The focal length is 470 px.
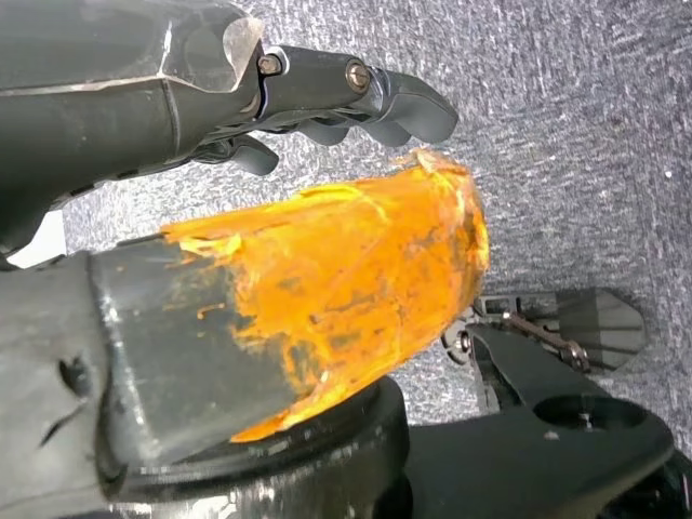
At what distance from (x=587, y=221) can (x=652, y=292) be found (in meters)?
0.094

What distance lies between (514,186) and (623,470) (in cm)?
42.2

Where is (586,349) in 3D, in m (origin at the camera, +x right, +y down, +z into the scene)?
(0.250, 0.094, 0.495)

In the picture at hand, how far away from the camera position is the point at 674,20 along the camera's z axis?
1.493ft

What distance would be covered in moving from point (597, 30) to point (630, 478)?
1.559 feet

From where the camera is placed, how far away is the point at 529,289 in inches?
21.35

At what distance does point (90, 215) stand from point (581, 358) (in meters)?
0.915

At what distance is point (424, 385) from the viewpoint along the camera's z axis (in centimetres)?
63.1

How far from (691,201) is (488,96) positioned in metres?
0.230

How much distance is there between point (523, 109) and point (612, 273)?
0.200 meters

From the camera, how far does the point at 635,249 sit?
0.486 metres

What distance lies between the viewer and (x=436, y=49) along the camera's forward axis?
0.570m

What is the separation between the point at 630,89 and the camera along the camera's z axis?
0.476m

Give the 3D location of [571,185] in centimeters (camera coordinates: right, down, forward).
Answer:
(24.1, -7.9, 51.2)

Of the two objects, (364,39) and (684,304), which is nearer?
(684,304)

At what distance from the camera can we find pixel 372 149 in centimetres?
61.7

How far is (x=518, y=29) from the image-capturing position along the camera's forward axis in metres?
0.523

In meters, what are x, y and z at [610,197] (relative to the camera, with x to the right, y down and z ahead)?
(0.272, -0.064, 0.494)

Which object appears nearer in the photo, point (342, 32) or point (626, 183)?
point (626, 183)

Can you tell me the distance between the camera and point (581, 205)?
0.509 meters

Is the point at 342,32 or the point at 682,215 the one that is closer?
the point at 682,215
